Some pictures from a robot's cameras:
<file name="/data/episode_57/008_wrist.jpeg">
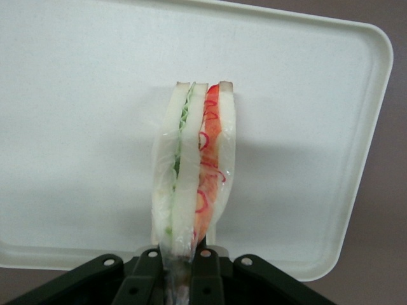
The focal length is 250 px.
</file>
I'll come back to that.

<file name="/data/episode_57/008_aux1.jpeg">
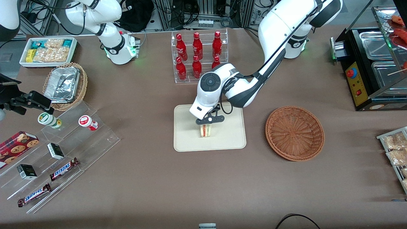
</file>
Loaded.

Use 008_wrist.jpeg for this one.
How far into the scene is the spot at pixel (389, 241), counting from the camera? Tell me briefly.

Maybe 284 millimetres.

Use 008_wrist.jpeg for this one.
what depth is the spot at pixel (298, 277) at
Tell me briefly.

282 millimetres from the camera.

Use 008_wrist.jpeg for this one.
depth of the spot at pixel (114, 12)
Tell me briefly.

209 millimetres or so.

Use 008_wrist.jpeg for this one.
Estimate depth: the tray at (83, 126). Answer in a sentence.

The tray at (83, 126) sits about 231 millimetres away.

